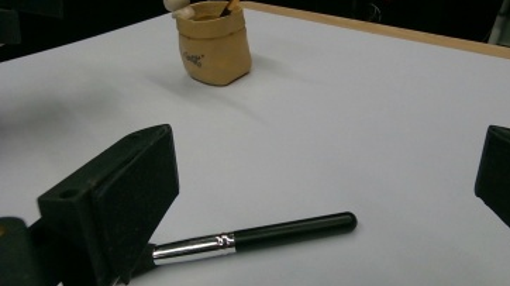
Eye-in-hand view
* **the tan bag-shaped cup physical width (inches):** 3
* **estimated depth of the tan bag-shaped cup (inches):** 13
